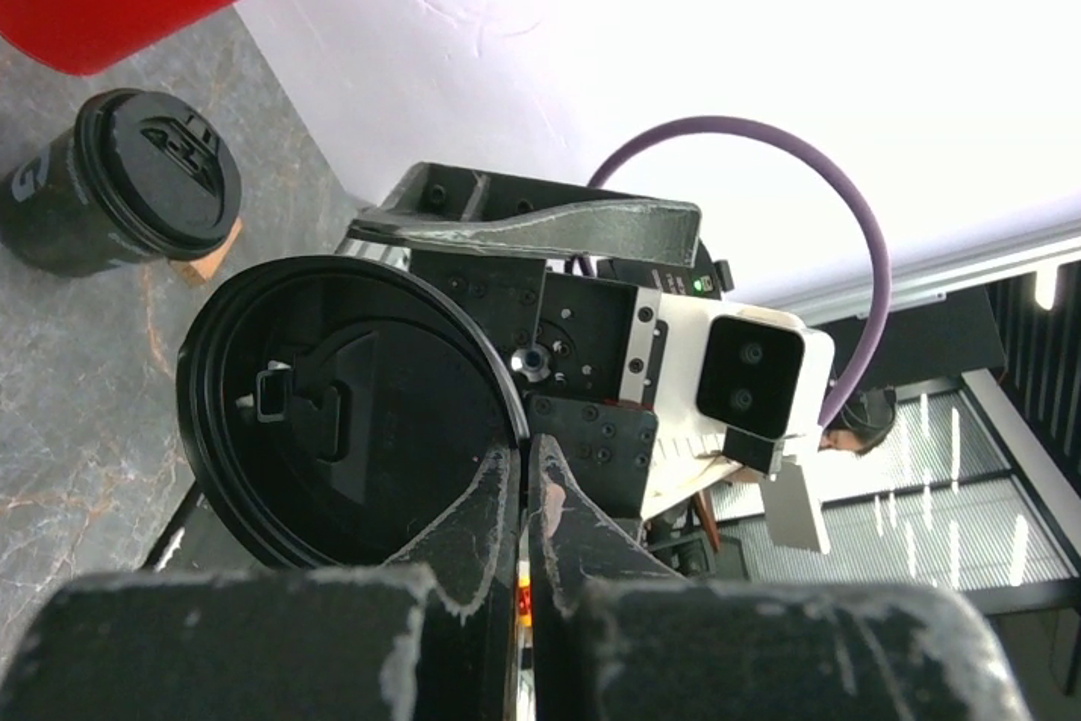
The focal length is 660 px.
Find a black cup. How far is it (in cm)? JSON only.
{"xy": [123, 197], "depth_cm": 31.0}
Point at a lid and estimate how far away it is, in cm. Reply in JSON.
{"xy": [167, 158], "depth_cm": 33.3}
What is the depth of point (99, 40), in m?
0.390
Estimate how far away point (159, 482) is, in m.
0.400
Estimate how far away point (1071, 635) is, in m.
3.621
